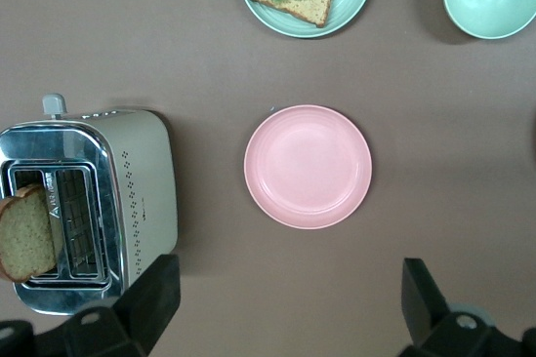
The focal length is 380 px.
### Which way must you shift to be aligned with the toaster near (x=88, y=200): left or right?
left

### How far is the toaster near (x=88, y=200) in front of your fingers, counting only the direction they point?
approx. 291 mm

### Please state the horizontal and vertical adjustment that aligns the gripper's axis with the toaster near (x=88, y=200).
left 267 mm; down 42 mm

